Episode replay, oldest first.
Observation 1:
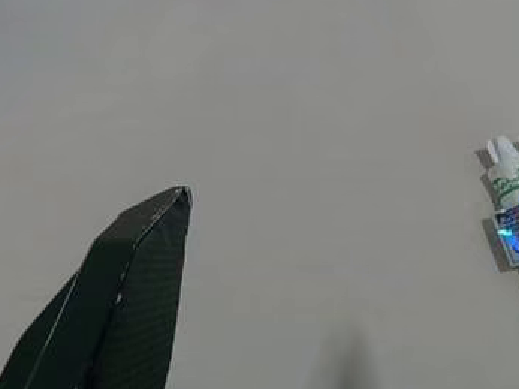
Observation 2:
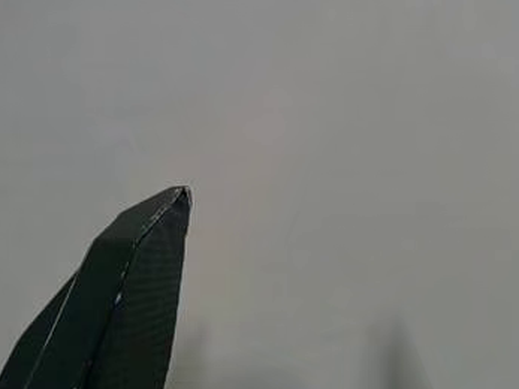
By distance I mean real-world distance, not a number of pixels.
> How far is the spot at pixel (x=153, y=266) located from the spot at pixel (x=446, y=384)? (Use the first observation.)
Just about 14.4cm.
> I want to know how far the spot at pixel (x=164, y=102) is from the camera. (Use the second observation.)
Maybe 29.6cm.
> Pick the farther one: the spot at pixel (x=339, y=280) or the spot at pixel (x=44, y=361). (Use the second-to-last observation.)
I'd go with the spot at pixel (x=339, y=280).
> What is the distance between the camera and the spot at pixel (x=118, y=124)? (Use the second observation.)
29.6cm.
